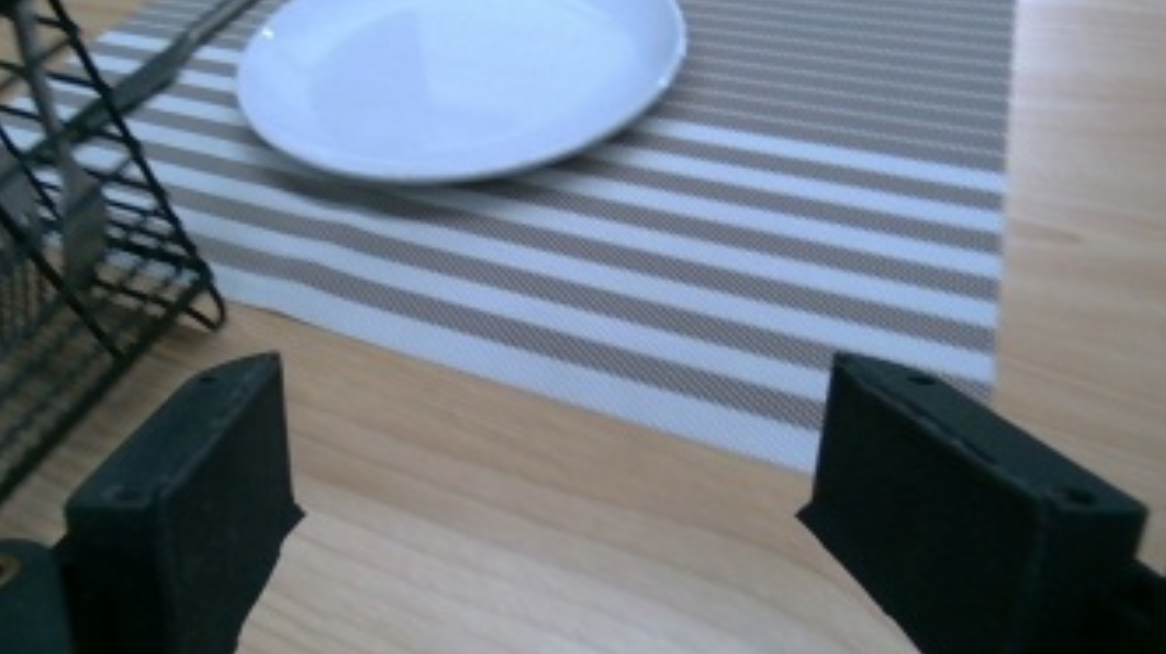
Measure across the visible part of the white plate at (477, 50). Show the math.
Physical size ~ 19.8 cm
Edge pixels: (243, 61), (681, 61)
Size in pixels = 681 - 243 = 438 px
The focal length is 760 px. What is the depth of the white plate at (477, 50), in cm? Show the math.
Depth = focal length * physical size / size in pixels = 760 * 19.8 / 438 = 34.4 cm
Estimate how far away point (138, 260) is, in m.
0.287
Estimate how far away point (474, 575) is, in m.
0.203
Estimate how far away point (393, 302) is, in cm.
26.7
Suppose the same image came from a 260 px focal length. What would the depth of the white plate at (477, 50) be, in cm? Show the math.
Depth = focal length * physical size / size in pixels = 260 * 19.8 / 438 = 11.8 cm
